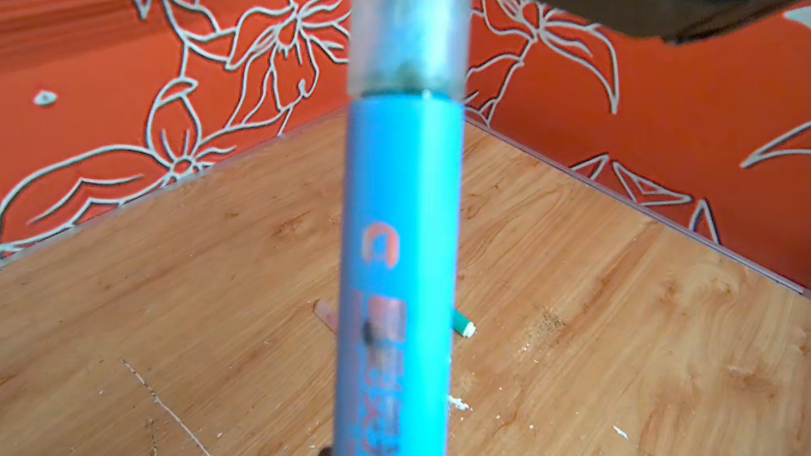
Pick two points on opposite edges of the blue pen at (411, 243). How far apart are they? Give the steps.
Actual size ≈ 1.5 cm
Endpoints: (342, 240), (457, 245)
Apparent size = √((457 − 342)² + (245 − 240)²) = 115 px
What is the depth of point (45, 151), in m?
0.48
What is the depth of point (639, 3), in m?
0.07
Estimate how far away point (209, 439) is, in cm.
35.3
